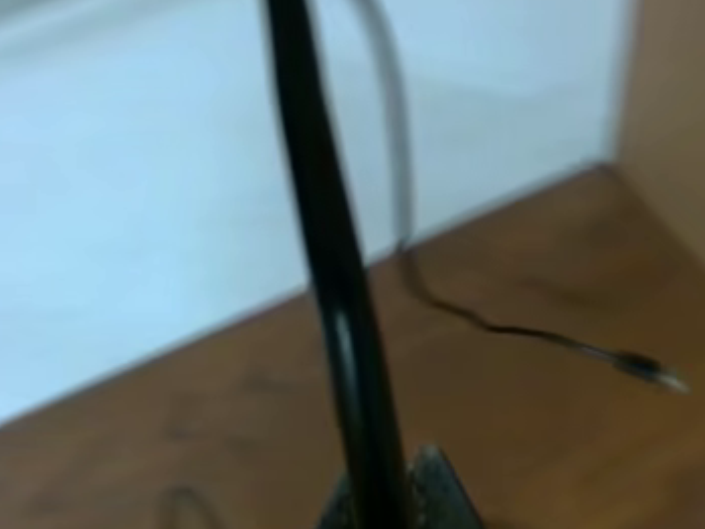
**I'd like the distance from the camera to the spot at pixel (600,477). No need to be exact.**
55 centimetres.

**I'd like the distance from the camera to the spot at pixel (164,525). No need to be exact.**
59 centimetres.

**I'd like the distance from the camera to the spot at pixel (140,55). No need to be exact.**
46 centimetres.

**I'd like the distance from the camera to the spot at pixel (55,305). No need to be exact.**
60 centimetres.

